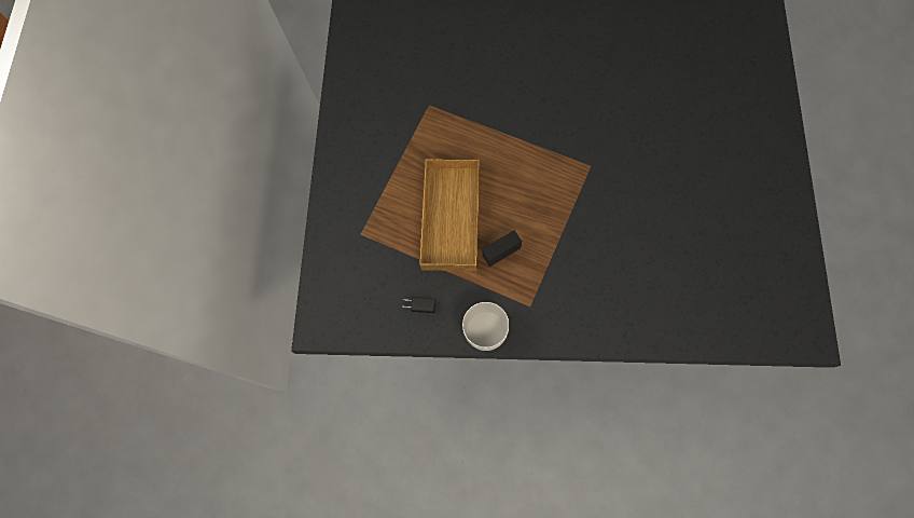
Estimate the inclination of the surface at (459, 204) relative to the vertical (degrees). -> 90
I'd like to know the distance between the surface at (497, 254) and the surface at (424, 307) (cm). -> 16.4
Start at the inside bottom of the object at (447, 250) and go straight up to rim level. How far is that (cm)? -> 3.3
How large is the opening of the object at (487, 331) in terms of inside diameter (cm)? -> 7.8
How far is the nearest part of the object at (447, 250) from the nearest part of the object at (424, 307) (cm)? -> 5.5
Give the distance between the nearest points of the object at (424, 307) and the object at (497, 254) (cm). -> 11.8
